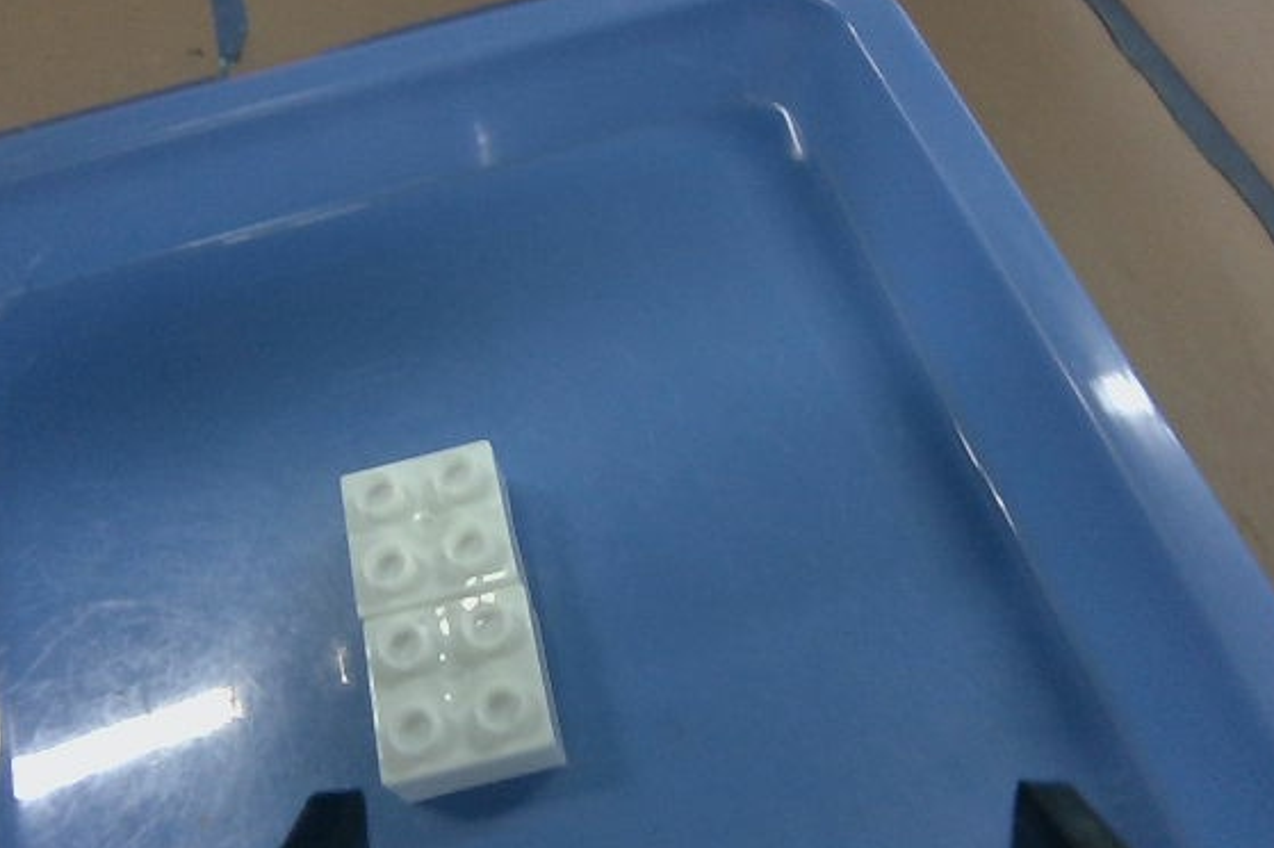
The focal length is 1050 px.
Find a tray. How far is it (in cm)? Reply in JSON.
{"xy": [878, 545], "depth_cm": 22.4}
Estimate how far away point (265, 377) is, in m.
0.257
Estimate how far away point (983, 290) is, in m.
0.219
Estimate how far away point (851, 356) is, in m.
0.247
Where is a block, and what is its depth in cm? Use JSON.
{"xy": [461, 703], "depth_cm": 19.5}
